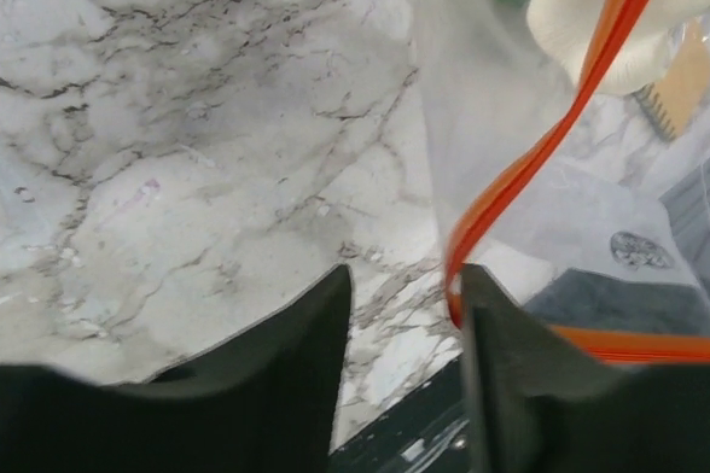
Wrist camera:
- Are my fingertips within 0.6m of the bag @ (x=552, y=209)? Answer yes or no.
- Yes
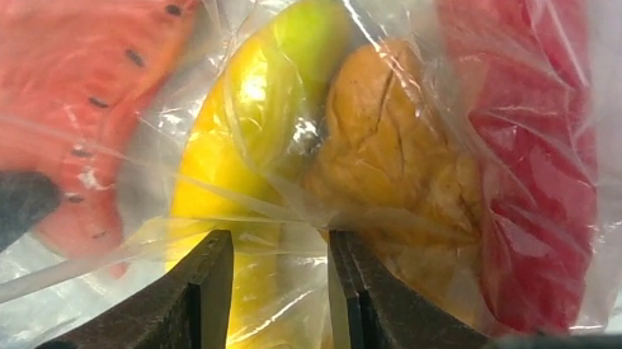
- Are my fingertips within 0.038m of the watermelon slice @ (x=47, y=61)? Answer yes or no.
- No
